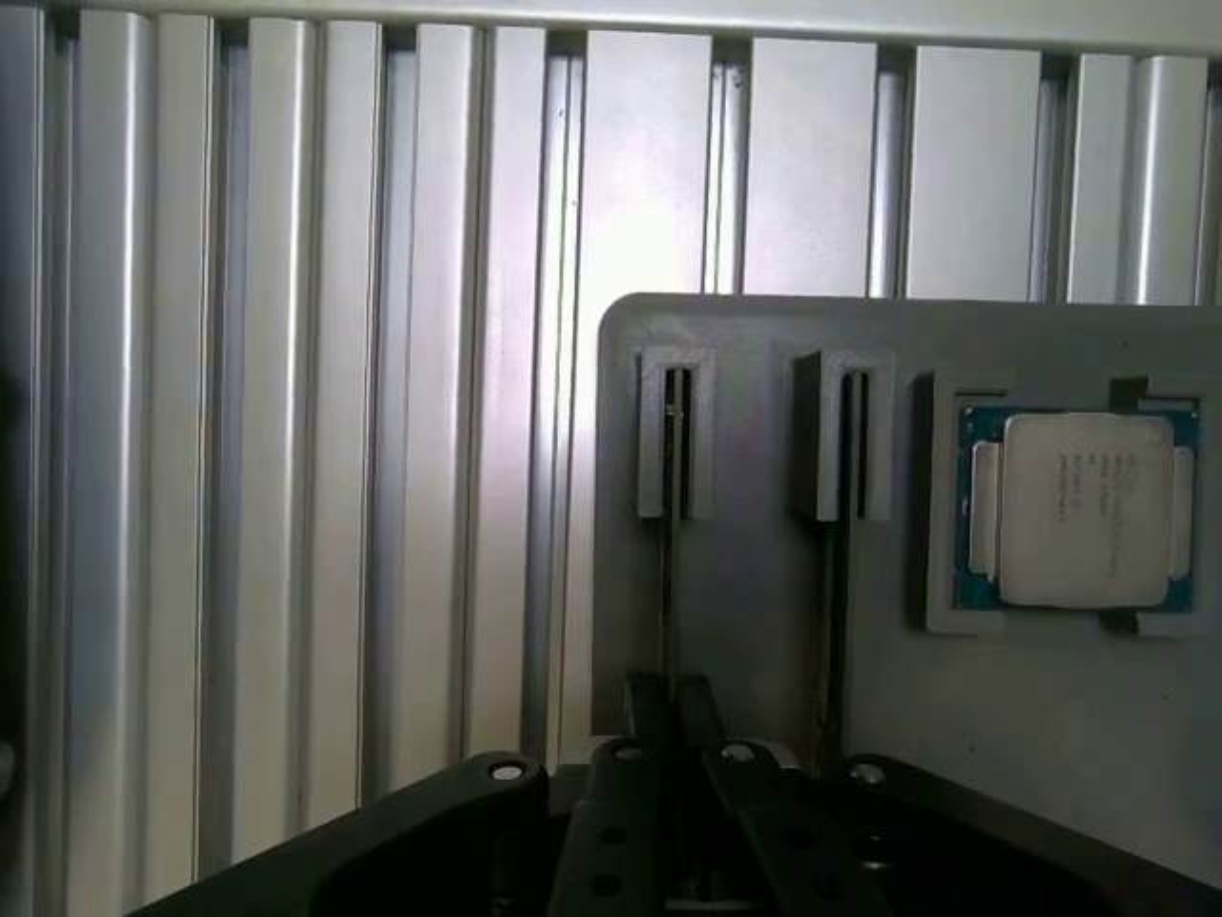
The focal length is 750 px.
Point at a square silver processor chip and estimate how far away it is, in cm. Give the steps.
Location: (1089, 488)
Opposite edges: (1083, 608), (1089, 414)
Apparent span = sqrt((1089 - 1083)**2 + (608 - 414)**2) = 194 px
Real span ~ 4.2 cm
Distance from the camera = focal length * real span / apparent span = 750 * 4.2 / 194 = 16.2 cm
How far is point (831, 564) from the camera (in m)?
0.168
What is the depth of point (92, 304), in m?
0.180
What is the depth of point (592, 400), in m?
0.181
